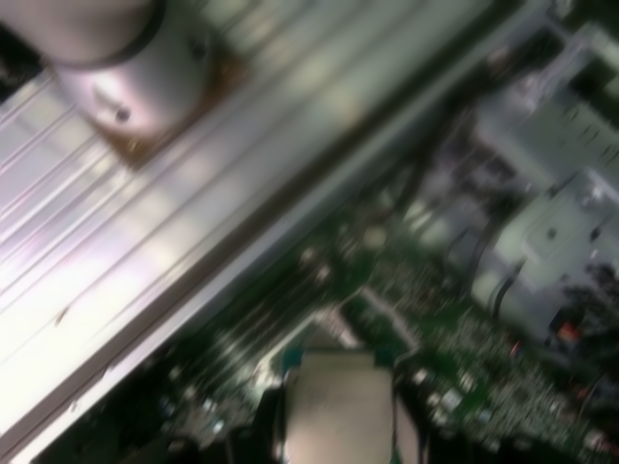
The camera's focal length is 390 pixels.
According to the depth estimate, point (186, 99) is 14.2 in from the camera.
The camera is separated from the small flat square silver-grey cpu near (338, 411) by 5.9 in.
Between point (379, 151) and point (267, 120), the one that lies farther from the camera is point (267, 120).
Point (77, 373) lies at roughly 7.3 in from the camera.
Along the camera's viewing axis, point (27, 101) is 15.7 in out.
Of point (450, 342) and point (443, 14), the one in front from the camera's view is point (450, 342).
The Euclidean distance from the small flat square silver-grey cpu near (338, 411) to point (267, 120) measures 12.1 in.
